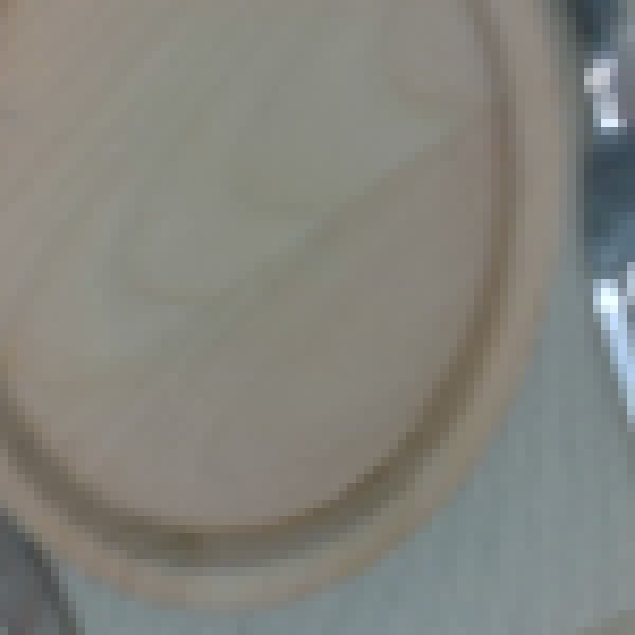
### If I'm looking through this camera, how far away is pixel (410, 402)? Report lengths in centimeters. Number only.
21.9

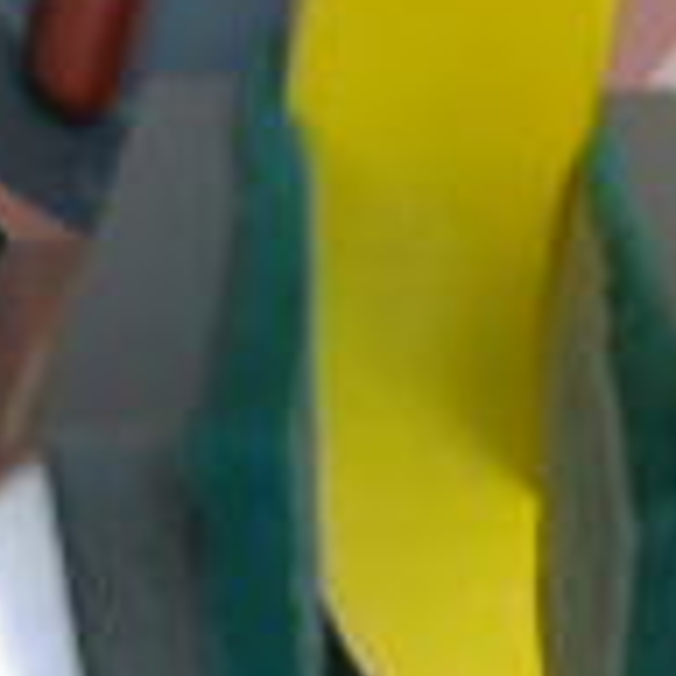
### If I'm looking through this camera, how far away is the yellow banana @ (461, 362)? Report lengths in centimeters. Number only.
8.0

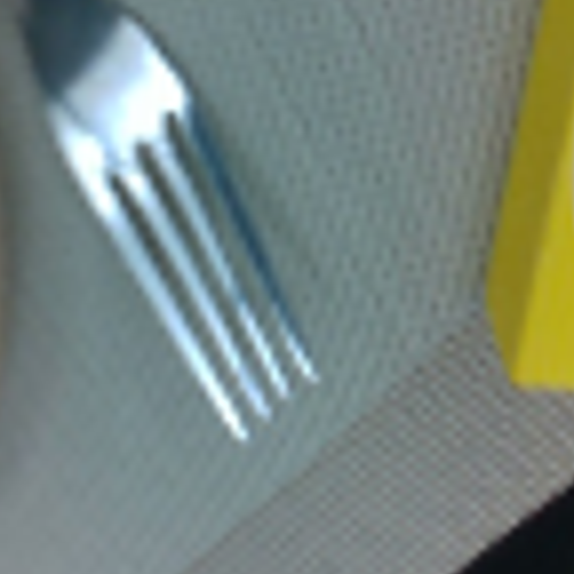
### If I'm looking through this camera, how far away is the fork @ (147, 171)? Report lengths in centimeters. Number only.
17.7

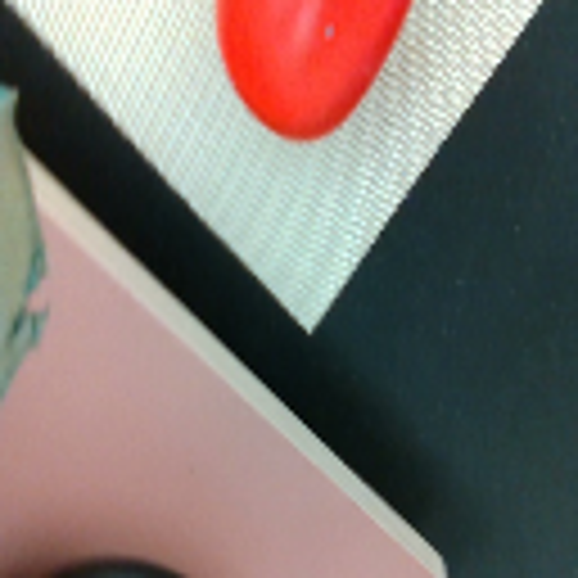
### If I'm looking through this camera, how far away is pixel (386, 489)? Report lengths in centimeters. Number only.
22.6

